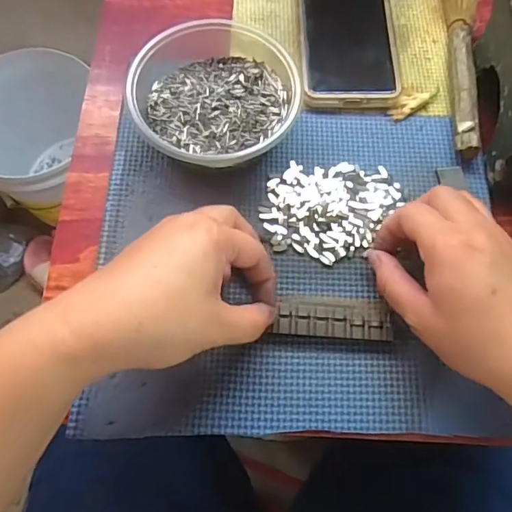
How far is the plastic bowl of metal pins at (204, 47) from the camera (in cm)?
33.3
